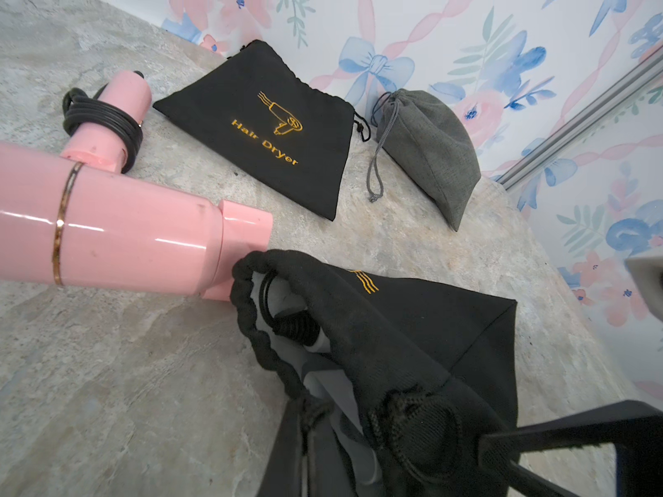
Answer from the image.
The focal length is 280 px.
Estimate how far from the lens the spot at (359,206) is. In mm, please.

That's 379 millimeters.

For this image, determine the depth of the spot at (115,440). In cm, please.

About 13.8 centimeters from the camera.

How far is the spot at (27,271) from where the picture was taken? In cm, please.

It's roughly 12.0 centimeters from the lens.

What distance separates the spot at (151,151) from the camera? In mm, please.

The depth is 247 millimeters.

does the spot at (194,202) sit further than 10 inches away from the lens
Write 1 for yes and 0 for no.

0

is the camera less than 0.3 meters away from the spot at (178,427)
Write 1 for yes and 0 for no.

1

